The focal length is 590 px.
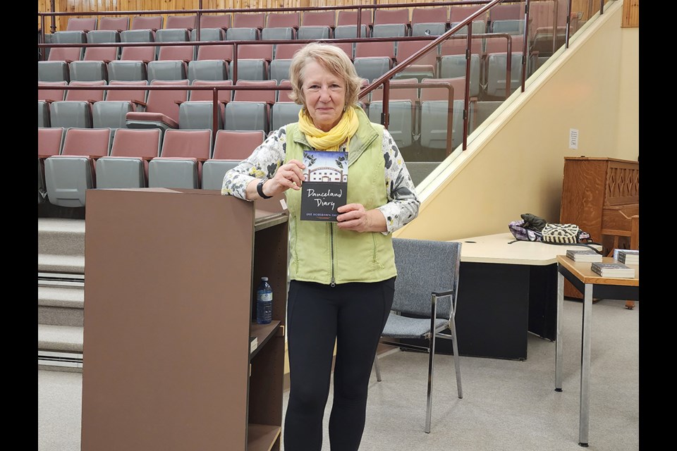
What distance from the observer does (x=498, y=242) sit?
12.3 feet

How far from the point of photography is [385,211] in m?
1.57

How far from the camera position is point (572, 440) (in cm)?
234

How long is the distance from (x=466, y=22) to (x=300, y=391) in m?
3.08

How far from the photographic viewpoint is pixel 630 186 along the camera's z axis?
5012 millimetres

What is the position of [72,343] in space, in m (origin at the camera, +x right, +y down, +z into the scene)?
(-1.32, 0.59, 2.95)

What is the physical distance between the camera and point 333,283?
5.05ft

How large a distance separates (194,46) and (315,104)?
18.8 ft

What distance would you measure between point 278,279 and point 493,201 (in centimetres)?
264

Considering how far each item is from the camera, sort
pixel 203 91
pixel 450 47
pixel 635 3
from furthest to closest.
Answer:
1. pixel 635 3
2. pixel 203 91
3. pixel 450 47

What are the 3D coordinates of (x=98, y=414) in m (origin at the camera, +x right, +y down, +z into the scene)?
(-0.65, 0.51, 1.60)

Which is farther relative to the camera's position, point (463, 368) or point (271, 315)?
point (463, 368)

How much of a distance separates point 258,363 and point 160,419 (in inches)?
18.7

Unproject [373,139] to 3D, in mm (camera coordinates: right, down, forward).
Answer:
(94, -230, 1594)

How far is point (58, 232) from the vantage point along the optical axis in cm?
351

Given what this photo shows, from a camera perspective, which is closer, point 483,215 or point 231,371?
point 231,371

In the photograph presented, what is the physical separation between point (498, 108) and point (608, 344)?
185cm

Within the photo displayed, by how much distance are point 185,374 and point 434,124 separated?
8.73 feet

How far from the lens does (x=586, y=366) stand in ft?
7.49

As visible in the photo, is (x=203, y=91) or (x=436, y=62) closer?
(x=436, y=62)

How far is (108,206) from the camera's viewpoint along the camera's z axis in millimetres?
1579

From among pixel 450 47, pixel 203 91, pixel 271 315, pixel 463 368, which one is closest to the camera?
pixel 271 315

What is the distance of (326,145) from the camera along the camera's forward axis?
5.07ft
